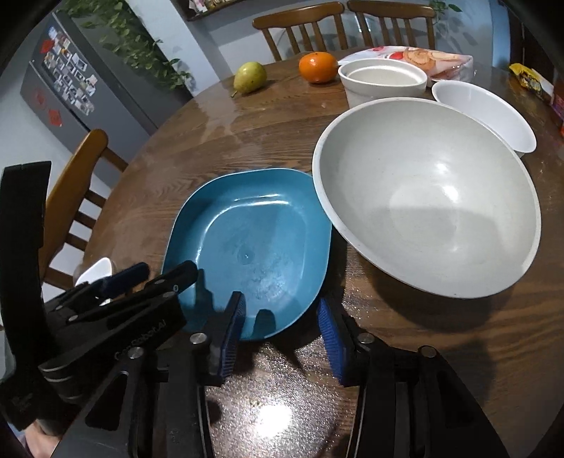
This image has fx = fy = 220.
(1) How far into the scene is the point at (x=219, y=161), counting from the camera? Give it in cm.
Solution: 25 cm.
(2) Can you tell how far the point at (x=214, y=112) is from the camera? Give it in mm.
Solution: 341 mm.
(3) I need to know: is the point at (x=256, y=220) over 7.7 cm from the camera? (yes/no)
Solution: Yes.
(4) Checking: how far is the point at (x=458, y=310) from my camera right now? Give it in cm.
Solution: 10 cm.
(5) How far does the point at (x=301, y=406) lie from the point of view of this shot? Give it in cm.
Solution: 11 cm.
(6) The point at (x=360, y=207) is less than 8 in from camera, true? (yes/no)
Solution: Yes.
